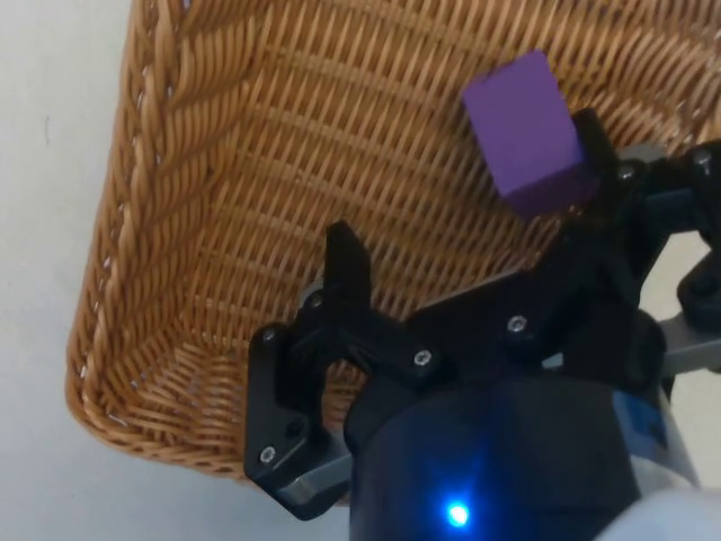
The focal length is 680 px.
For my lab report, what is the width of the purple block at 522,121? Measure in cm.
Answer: 3.1 centimeters
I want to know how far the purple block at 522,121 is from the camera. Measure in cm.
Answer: 23.9 centimeters
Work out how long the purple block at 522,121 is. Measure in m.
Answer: 0.057 meters
